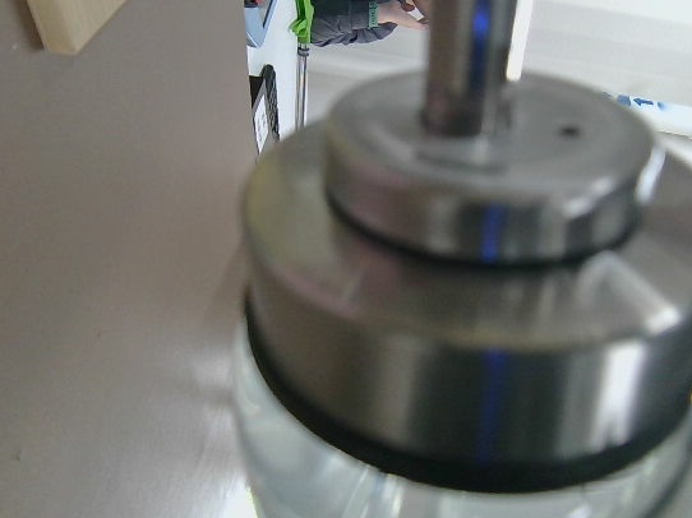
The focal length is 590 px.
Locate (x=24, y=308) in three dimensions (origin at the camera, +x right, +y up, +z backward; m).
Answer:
(-0.176, -0.027, -0.332)

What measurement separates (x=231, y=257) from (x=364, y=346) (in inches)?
19.02

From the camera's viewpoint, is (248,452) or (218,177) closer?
(248,452)

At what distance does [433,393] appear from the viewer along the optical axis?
9.75 inches

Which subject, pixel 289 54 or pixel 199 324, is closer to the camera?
pixel 199 324

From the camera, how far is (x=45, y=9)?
28.5 centimetres

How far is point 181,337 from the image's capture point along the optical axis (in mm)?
593

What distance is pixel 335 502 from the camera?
272 mm

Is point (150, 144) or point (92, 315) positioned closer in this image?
point (92, 315)

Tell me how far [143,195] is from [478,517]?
325 mm

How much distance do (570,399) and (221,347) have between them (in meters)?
0.552

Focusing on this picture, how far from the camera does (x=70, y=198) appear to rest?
0.354 meters

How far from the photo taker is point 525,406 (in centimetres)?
25.0

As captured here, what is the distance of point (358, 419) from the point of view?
0.265 meters

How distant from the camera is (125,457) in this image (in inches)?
20.05

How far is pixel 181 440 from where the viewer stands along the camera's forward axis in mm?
656

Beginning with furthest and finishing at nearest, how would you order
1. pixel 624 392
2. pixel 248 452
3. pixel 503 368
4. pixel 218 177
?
pixel 218 177, pixel 248 452, pixel 624 392, pixel 503 368

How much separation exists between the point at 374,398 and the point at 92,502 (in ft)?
1.043

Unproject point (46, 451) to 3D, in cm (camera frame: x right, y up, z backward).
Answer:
(-18.9, -12.1, -38.3)

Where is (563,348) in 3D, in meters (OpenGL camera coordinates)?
(0.093, -0.038, -0.249)

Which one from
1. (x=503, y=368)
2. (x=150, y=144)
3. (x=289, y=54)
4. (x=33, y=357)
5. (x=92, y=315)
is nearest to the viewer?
(x=503, y=368)

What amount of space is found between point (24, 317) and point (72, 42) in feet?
0.493

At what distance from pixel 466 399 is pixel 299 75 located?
1.196 meters
